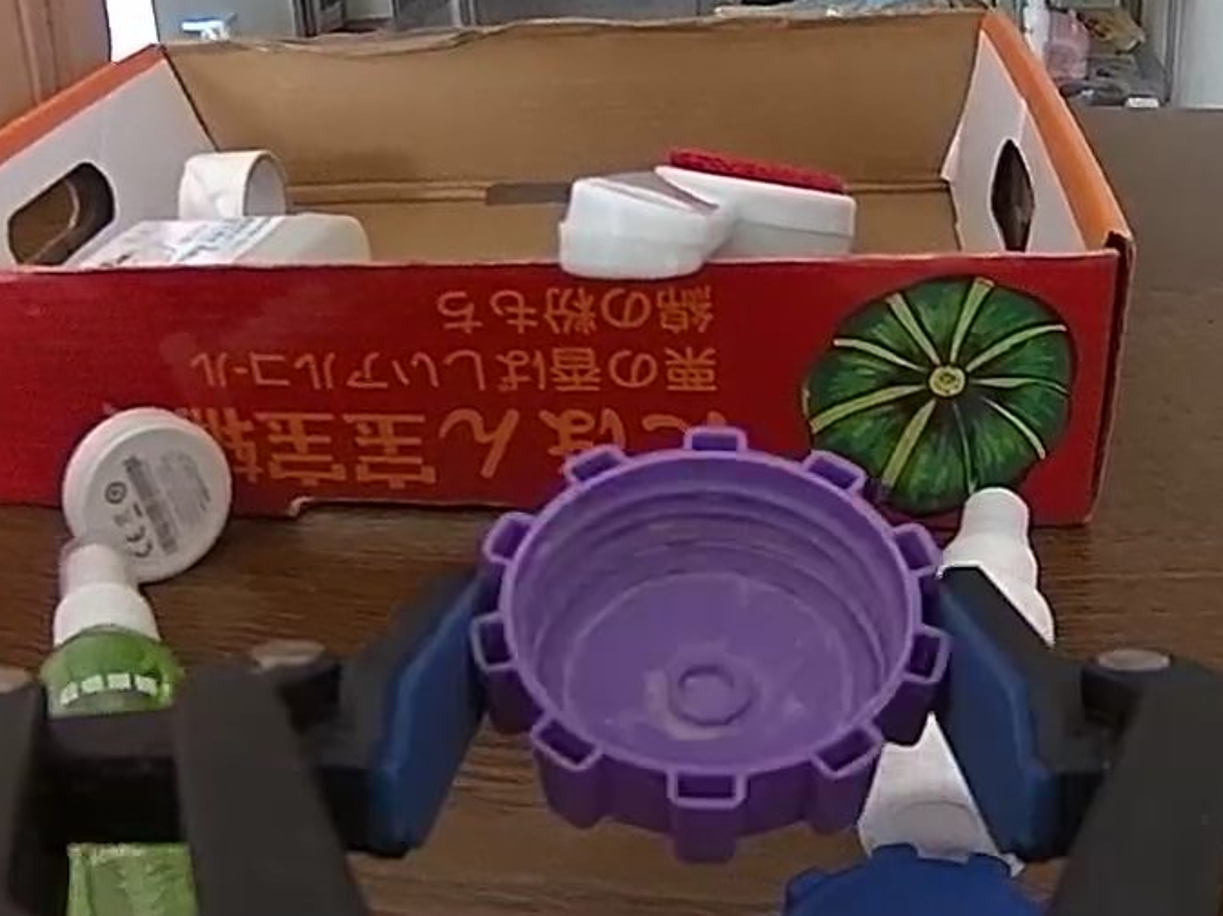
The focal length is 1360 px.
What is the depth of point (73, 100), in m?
0.442
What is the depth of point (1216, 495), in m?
0.316
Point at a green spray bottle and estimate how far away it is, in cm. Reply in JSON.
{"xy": [137, 915], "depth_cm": 17.4}
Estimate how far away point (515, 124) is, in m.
0.512
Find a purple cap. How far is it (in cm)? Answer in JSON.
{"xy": [711, 635], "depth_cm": 14.0}
